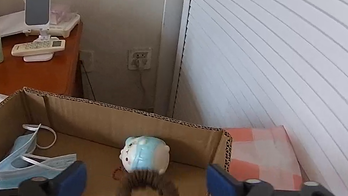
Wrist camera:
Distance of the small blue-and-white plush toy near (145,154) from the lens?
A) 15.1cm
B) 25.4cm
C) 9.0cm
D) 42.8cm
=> B)
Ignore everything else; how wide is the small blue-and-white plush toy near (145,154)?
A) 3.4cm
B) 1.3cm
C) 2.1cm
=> A)
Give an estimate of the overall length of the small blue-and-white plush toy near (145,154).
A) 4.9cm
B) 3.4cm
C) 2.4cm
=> A)
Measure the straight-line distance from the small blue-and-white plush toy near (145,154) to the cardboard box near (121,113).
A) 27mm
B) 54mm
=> B)
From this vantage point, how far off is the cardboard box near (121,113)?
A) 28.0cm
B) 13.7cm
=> A)
